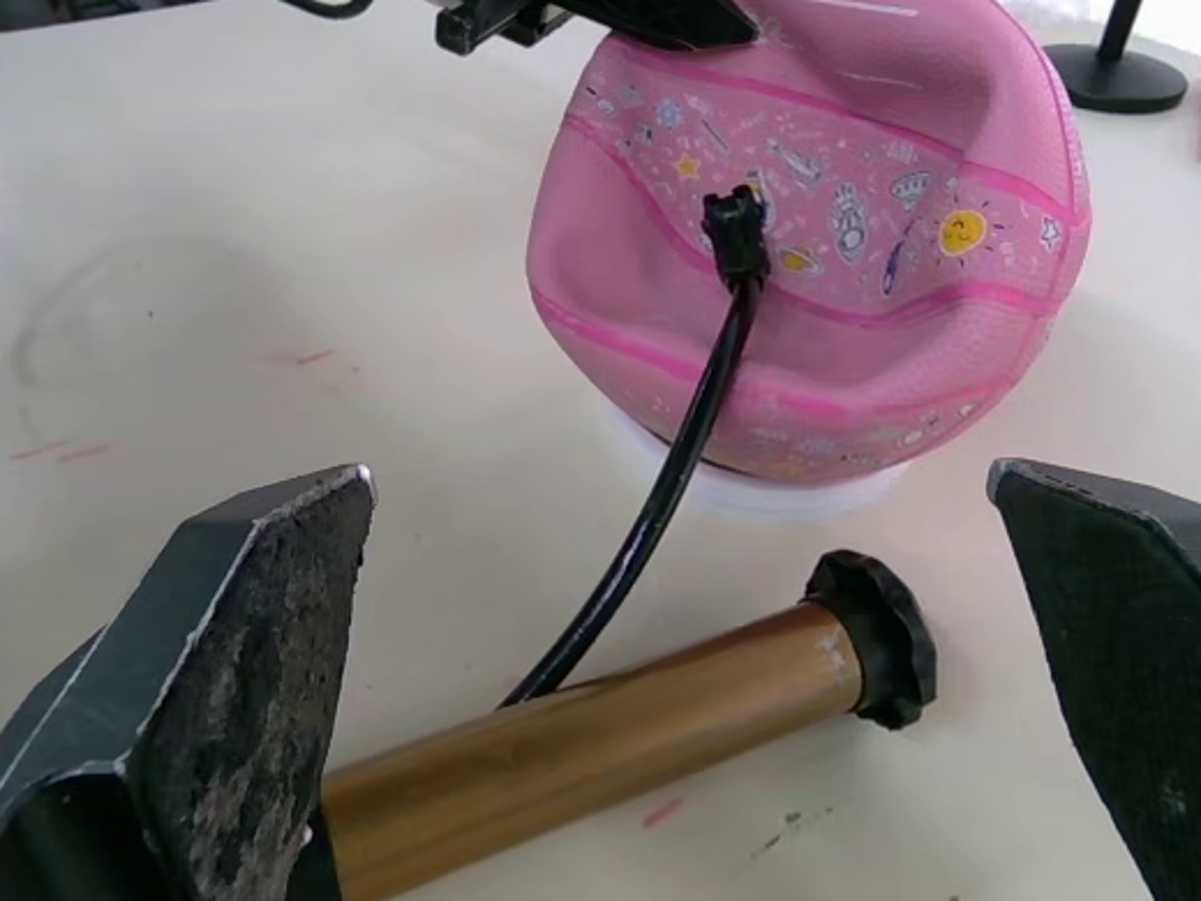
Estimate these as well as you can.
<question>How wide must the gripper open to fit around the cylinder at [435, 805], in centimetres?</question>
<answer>2.7 cm or so.</answer>
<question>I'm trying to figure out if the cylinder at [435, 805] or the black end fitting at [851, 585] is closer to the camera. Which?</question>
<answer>Pretty sure it's the cylinder.</answer>
